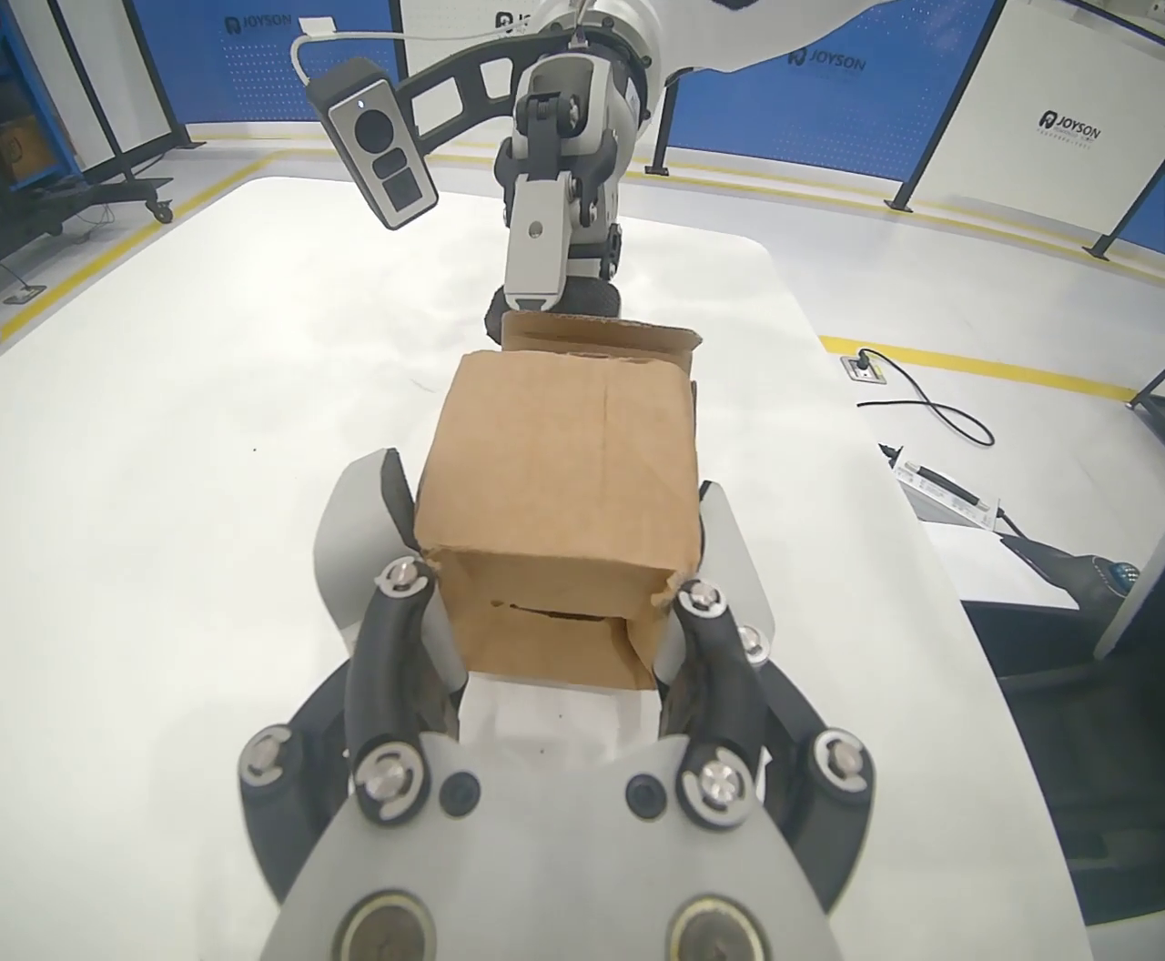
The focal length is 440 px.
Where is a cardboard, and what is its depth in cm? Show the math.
Pixel: (560, 495)
Edge pixels: (421, 483), (698, 512)
Size in pixels = √((698 - 421)² + (512 - 483)²) = 279 px
Physical size ≈ 6.6 cm
Depth = focal length × physical size / size in pixels = 440 × 6.6 / 279 = 10.4 cm
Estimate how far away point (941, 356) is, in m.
1.486
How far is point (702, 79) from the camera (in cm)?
215.5
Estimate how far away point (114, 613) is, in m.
0.168
